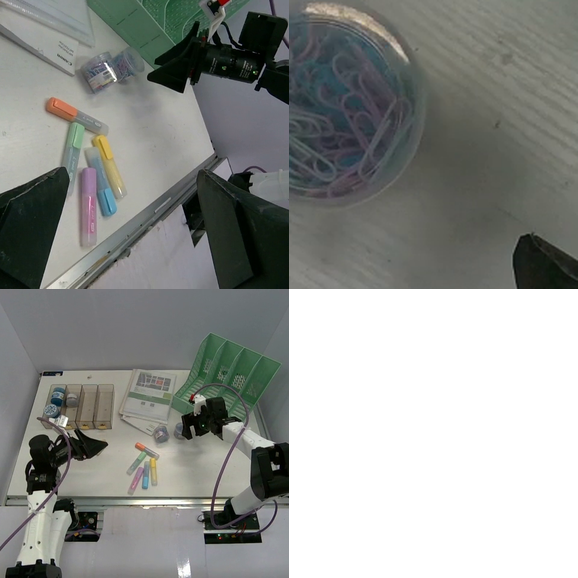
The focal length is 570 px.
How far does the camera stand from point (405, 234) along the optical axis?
206 millimetres

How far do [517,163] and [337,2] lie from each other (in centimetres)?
8.5

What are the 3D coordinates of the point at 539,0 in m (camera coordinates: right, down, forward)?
(0.035, -0.048, 0.199)

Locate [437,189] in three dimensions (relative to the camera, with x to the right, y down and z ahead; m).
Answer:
(0.001, 0.016, 0.205)

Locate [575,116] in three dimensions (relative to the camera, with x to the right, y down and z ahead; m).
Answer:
(0.048, -0.009, 0.201)

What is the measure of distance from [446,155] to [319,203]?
56 millimetres

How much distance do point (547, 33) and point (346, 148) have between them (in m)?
0.08

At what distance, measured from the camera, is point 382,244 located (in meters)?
0.21

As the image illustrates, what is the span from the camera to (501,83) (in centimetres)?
20.1

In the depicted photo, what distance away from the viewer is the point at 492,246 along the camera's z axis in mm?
205

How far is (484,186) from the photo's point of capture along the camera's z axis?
0.670 ft

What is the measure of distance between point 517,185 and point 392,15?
74mm

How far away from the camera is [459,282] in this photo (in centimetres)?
20.7

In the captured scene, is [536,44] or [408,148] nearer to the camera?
[408,148]

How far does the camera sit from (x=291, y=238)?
8.20 inches

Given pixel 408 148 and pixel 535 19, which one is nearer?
pixel 408 148

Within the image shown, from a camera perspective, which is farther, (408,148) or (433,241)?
(433,241)

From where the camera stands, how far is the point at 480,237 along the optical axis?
20.5cm

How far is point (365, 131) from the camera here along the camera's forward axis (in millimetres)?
165

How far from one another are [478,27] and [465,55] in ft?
0.04
